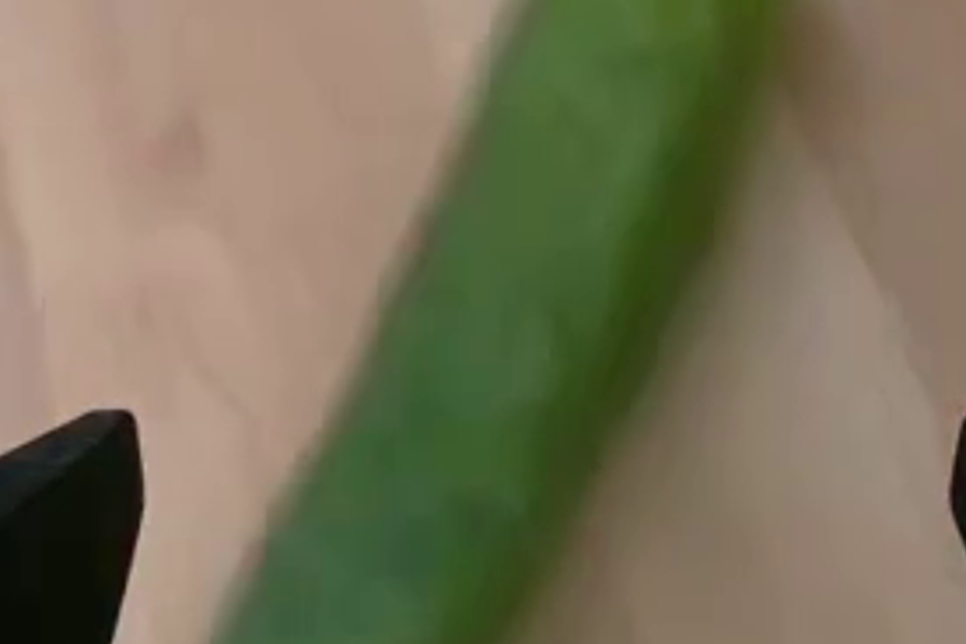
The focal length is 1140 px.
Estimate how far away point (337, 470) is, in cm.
14.4
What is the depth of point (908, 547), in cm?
14.1
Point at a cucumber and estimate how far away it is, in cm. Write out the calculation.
Pixel: (470, 393)
Endpoints: (364, 355), (597, 468)
Apparent size = √((597 - 364)² + (468 - 355)²) = 259 px
True size ≈ 3.2 cm
Depth = focal length · true size / apparent size = 1140 · 3.2 / 259 = 14.1 cm
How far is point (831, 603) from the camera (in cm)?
14.5
